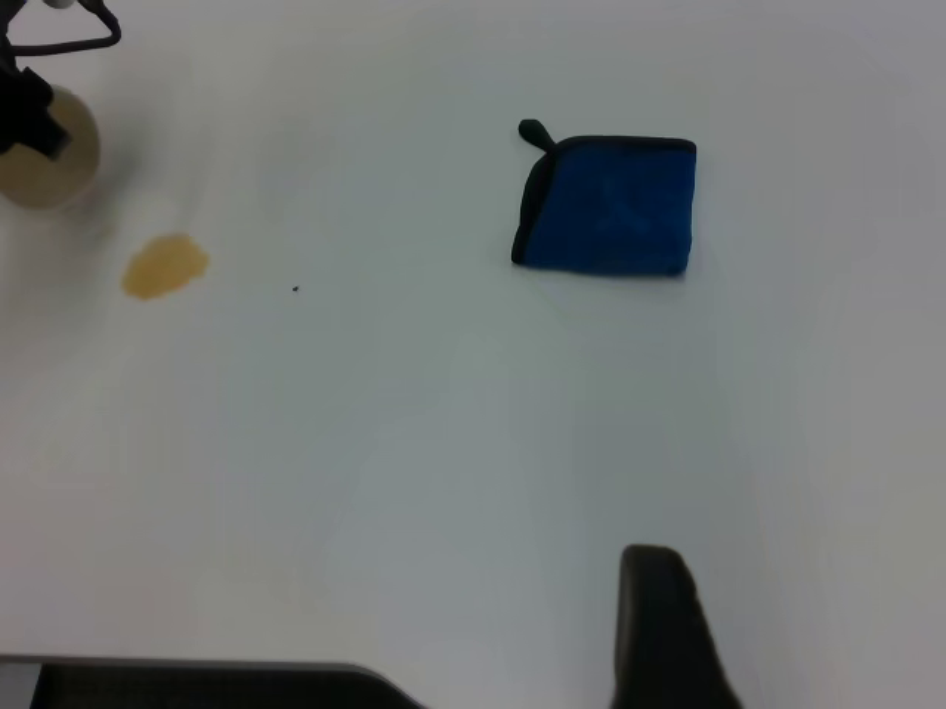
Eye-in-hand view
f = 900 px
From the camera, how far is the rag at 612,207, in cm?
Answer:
The rag at 612,207 sits about 59.5 cm away.
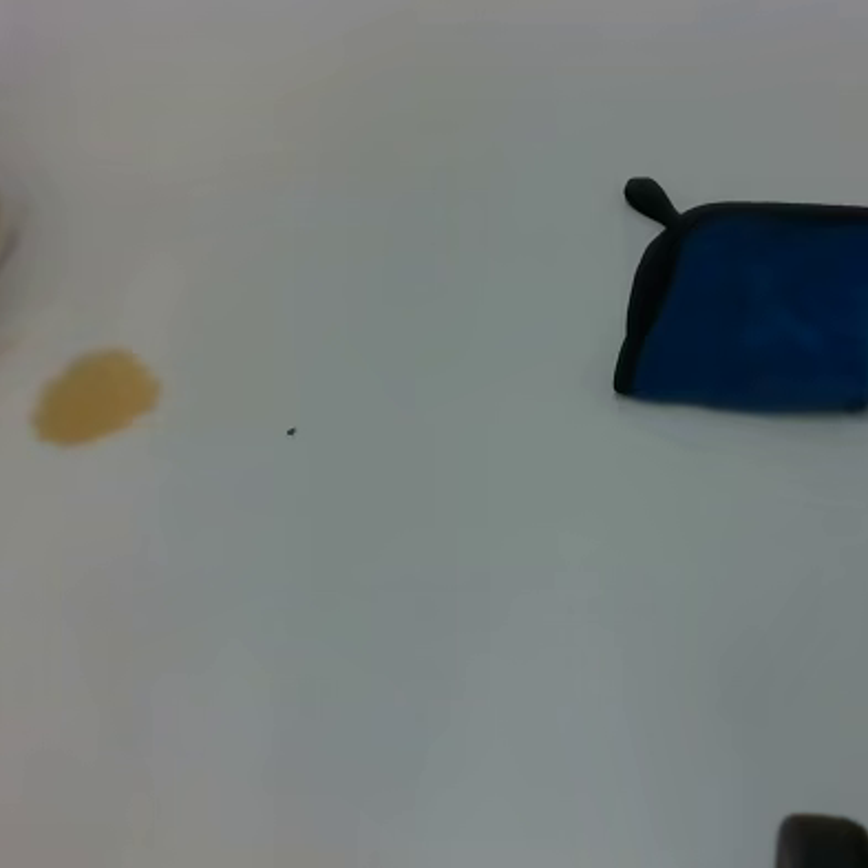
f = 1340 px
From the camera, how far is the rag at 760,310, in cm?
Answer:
The rag at 760,310 sits about 59.5 cm away.
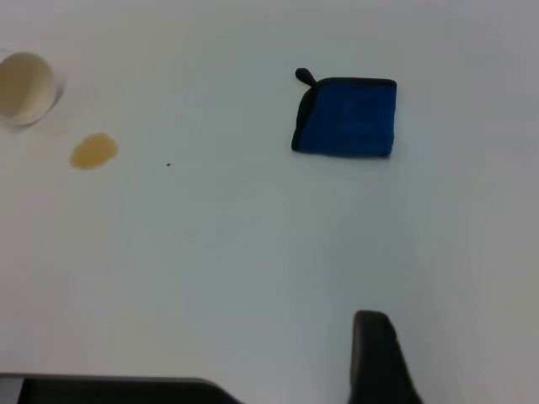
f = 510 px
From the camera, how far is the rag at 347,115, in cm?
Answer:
The rag at 347,115 sits about 59.7 cm away.
